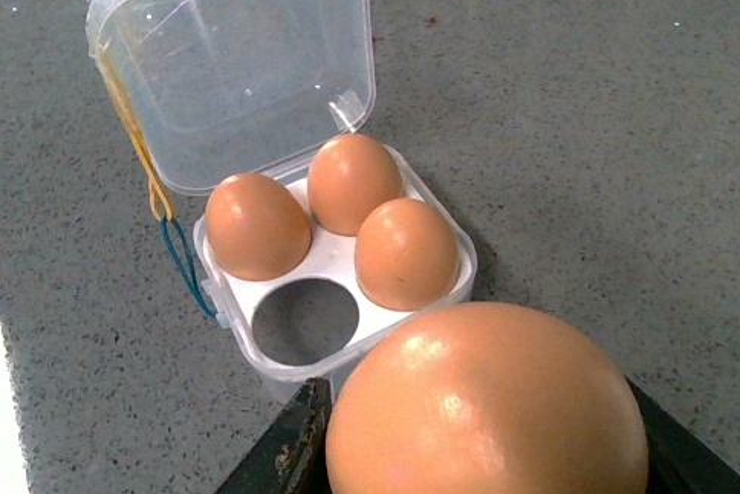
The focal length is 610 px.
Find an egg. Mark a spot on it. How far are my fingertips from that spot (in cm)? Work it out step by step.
Where the fingertips would meet: at (449, 397), depth: about 10.0 cm
Egg: at (485, 458), depth: about 6.8 cm
Forward = object depth - fingertip depth = 6.8 - 10.0 = -3.2 cm
Right of the fingertips: about 0.2 cm
Down from the fingertips: about 0.0 cm
Total distance = sqrt(forward^2 + right^2 + down^2) = sqrt((-3.2)^2 + 0.2^2 + 0.0^2) = 3.2 cm
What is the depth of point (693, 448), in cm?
8.0
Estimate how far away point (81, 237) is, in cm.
31.4
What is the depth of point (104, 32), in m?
0.198
